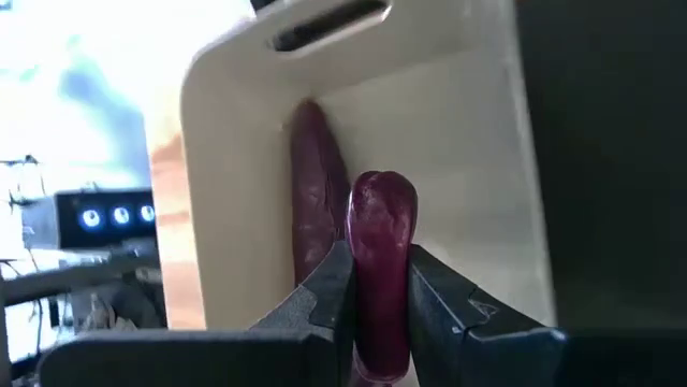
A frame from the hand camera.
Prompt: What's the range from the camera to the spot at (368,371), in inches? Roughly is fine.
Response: 4

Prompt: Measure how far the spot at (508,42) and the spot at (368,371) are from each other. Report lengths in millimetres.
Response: 141

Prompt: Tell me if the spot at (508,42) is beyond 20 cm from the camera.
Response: nope

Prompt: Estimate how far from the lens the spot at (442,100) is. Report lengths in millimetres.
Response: 170

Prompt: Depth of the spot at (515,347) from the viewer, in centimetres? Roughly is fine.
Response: 4

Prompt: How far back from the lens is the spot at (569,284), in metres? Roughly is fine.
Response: 0.14

